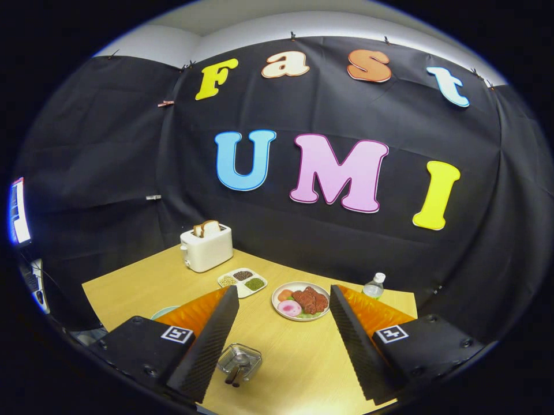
(1) Estimate the camera's range to the glossy white toaster at (206,247). Report lengths in millimeters. Number only.
Solution: 690
(2) checking depth order, point (279,251) or point (323,176) nearer the camera?
Solution: point (323,176)
(3) How far does the white divided dish at (243,280) lie from the point of view of this shot (millimeters)? Number only.
Solution: 656
